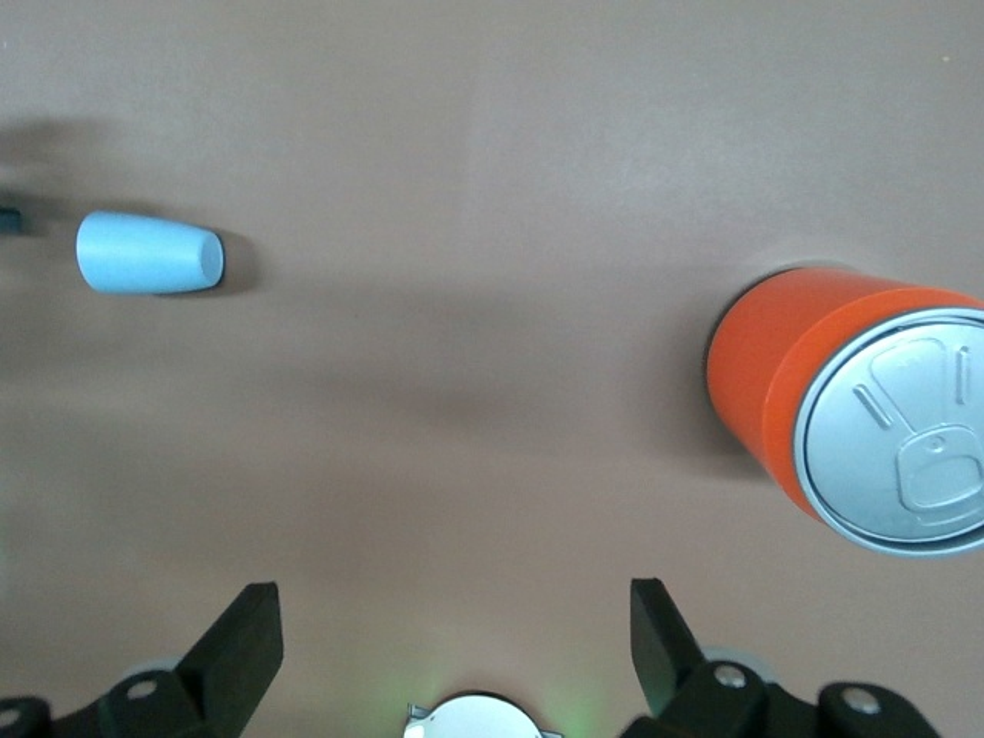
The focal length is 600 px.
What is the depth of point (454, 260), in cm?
57.6
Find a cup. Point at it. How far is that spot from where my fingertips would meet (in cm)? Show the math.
Where the fingertips would meet: at (456, 588), depth ≈ 16.4 cm
Cup: at (148, 252), depth ≈ 53.9 cm
Forward = object depth - fingertip depth = 53.9 - 16.4 = 37.5 cm
Right of the fingertips ≈ -30.6 cm
Down from the fingertips ≈ -16.8 cm
Straight-line distance = √(forward² + right² + down²) = √(37.5² + (-30.6)² + (-16.8)²) = 51.2 cm
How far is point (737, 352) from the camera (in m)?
0.488
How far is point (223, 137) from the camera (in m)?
0.571
